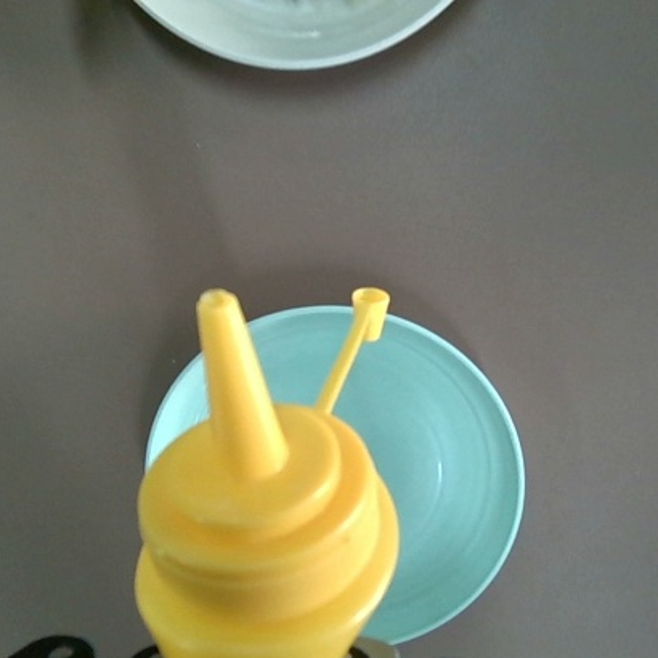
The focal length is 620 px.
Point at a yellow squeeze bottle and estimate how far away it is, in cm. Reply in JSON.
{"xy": [257, 556], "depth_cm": 8.9}
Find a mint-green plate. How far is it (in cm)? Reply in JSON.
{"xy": [450, 482], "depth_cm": 34.1}
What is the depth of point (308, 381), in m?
0.33
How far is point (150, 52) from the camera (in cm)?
29.5
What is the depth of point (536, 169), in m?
0.30
